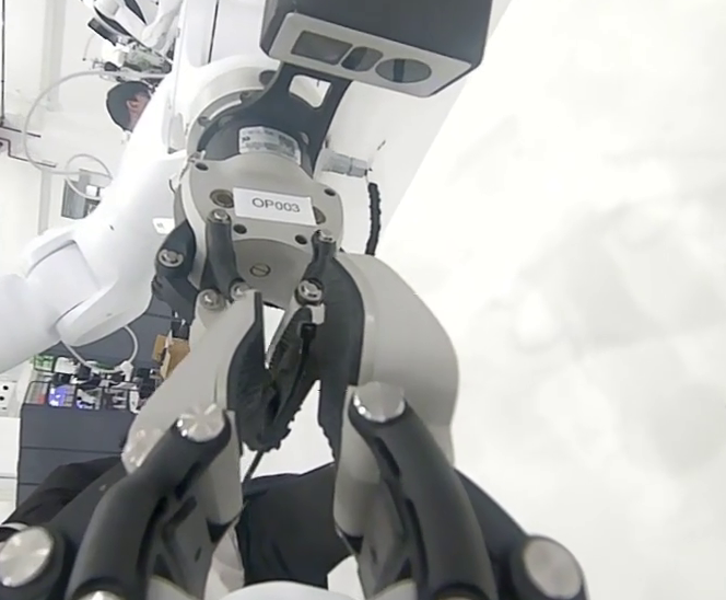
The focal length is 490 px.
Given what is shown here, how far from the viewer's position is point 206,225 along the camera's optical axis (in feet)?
0.593

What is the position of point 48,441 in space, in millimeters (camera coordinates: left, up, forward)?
(2695, -1215, 3785)

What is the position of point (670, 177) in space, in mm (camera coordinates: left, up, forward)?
(-188, 77, 341)

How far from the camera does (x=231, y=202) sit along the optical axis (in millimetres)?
199

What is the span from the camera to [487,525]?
0.080m

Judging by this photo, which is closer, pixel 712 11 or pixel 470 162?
pixel 712 11

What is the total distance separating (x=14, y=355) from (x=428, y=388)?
0.476m

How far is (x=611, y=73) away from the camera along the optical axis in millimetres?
389

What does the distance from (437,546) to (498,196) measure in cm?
42.7

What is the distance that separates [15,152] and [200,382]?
293.92 inches

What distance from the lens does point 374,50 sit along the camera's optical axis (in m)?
0.157

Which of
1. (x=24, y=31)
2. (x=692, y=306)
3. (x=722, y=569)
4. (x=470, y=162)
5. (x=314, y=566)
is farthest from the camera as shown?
(x=24, y=31)

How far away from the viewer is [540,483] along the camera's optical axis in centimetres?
37.7

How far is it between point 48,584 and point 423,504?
2.15 inches

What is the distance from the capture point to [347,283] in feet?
0.386

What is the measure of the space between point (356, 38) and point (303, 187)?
80mm

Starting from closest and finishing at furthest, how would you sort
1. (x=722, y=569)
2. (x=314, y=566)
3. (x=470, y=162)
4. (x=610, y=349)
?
(x=722, y=569) → (x=610, y=349) → (x=470, y=162) → (x=314, y=566)

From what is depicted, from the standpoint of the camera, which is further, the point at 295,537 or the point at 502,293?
the point at 295,537

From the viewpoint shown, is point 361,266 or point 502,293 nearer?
point 361,266

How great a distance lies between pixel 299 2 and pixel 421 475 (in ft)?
0.426

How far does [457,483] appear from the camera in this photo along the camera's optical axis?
8.0cm

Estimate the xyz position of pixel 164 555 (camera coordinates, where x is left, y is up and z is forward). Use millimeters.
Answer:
(31, -39, 71)

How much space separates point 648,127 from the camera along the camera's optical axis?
35.8 centimetres
